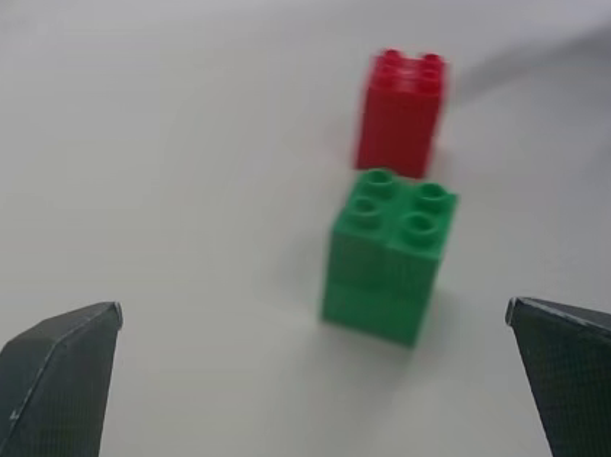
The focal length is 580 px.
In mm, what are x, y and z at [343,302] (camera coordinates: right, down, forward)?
(10, 21, 163)

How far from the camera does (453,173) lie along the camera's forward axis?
22.7 cm

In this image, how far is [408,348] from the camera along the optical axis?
0.159 metres

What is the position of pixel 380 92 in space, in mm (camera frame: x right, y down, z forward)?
(26, -48, 212)

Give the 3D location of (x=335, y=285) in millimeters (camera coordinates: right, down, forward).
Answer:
(8, 16, 161)

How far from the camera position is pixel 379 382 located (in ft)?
0.492

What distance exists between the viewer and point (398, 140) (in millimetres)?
219

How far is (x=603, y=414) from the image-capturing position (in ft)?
0.255

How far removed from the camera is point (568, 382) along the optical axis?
0.086 m

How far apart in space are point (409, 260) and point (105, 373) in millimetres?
86

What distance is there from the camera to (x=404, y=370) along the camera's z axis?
153 mm

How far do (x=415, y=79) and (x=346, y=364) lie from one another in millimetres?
115

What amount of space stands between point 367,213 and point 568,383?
7.5 cm

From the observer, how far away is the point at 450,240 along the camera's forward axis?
0.195m

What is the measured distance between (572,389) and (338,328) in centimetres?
8.5

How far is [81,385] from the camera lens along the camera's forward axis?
7.6cm

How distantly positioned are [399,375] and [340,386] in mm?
16

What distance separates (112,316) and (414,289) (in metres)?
0.085
